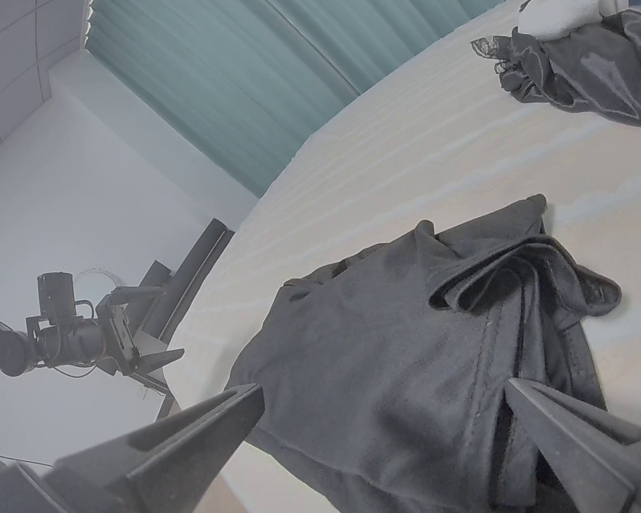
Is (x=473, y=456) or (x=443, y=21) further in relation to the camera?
(x=443, y=21)

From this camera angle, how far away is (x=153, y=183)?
2.256m

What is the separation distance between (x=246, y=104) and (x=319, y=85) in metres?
0.625

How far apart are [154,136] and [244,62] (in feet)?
4.245

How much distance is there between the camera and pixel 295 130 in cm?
193.3

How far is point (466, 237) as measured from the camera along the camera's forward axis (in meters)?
0.154

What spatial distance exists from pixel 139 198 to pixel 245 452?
2605mm

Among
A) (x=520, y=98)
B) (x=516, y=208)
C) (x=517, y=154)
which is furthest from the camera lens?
(x=520, y=98)

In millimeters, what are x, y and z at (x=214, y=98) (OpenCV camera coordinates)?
(-886, -1236, 1904)

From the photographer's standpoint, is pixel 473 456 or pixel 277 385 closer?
pixel 473 456

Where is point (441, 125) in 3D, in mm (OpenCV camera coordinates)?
(159, -181, 312)

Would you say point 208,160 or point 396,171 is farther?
point 208,160

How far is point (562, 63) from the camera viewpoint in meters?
0.134

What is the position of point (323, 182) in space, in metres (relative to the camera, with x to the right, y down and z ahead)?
(0.003, -0.166, 0.588)

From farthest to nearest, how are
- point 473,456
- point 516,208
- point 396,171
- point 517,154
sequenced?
point 396,171
point 517,154
point 516,208
point 473,456

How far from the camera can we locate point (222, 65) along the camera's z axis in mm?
1624

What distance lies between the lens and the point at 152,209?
224.4 cm

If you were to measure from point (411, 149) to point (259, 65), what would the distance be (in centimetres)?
174.9

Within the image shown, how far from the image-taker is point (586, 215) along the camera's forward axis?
102 millimetres

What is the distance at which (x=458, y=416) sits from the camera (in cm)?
9.0

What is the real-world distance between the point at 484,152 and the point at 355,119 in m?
0.726

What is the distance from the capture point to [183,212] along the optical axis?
238.7 centimetres

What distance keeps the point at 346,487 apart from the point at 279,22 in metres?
1.930
